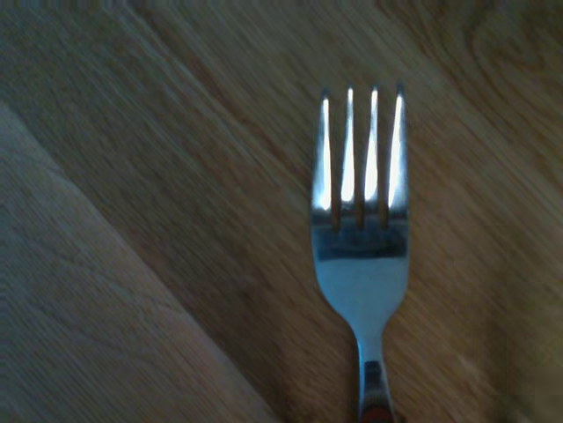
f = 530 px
> Please tell me the depth of the point at 67,330 as seen from the camera. In mm, please.
Approx. 150 mm
> How far are the point at 67,330 and the point at 193,382 from each other (mm)?
Approx. 39 mm
> What distance separates the point at 39,115 from the camera (mm)?
Approx. 156 mm
